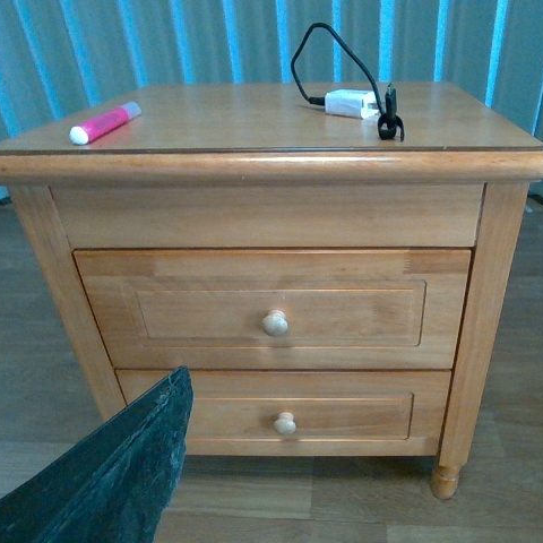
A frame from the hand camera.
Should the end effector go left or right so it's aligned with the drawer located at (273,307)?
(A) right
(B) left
(B) left
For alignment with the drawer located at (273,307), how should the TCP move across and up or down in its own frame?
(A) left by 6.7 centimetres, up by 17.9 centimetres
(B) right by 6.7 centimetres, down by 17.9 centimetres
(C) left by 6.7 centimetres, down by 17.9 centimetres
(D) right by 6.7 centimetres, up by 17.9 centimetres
(C) left by 6.7 centimetres, down by 17.9 centimetres
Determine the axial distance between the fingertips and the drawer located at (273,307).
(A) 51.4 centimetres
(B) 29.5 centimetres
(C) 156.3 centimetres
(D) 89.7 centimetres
(B) 29.5 centimetres
